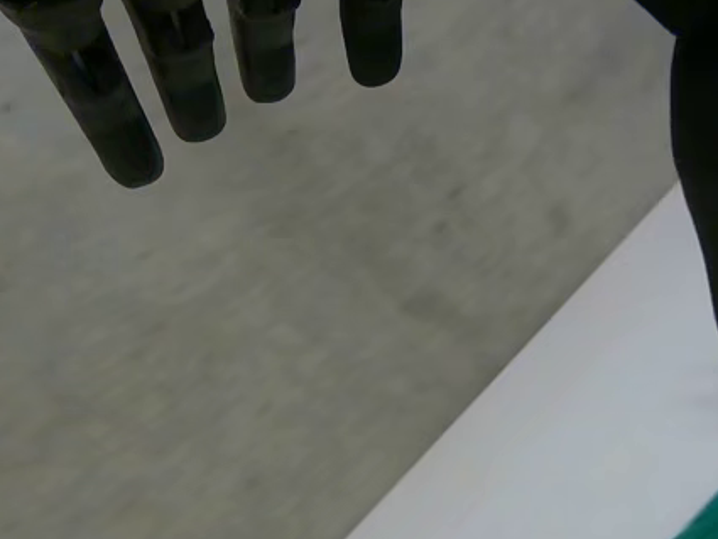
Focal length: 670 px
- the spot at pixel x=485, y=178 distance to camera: 706 mm
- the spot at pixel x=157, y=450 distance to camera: 587 mm
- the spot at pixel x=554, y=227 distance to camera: 719 mm
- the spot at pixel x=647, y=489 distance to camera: 330 mm
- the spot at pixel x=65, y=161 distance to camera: 607 mm
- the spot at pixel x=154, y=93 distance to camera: 633 mm
